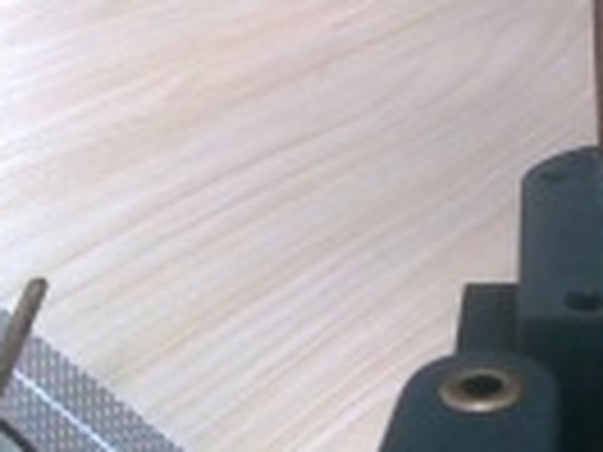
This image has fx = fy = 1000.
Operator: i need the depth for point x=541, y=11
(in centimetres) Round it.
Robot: approx. 52 centimetres
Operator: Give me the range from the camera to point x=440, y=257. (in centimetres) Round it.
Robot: approx. 35 centimetres
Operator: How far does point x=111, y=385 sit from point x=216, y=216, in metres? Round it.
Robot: approx. 0.08 metres
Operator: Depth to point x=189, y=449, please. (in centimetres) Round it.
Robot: approx. 28 centimetres
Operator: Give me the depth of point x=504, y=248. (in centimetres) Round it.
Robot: approx. 36 centimetres
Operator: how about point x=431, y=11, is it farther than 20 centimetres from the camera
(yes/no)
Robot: yes
